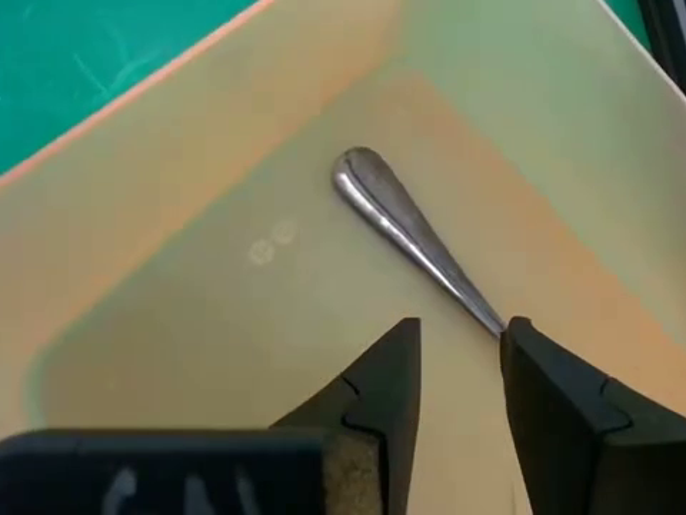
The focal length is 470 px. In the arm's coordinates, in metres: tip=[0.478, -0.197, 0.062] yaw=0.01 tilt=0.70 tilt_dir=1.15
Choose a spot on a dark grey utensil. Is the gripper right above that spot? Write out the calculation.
Dark grey utensil: at (405, 231)
Spot straight below the gripper: (382, 355)
Error right in the picture ≈ 0.005 m
Error up in the picture ≈ 0.046 m
Picture right, in the arm's axes = (cos(yaw), sin(yaw)) = (cos(0.01), sin(0.01)) = (1.000, 0.010)
Picture up, in the arm's axes = (-sin(yaw), cos(yaw)) = (-0.010, 1.000)
Move = error right * picture right + error up * picture up = 0.005 * (1.000, 0.010) + 0.046 * (-0.010, 1.000) = (0.005, 0.046) m
New position = tip + move = (0.478, -0.197) + (0.005, 0.046) = (0.483, -0.151) m
Distance to move = sqrt(0.005^2 + 0.046^2) = 0.046 m
Lined up (within 0.02 m)? 0.046 >= 0.02, so no
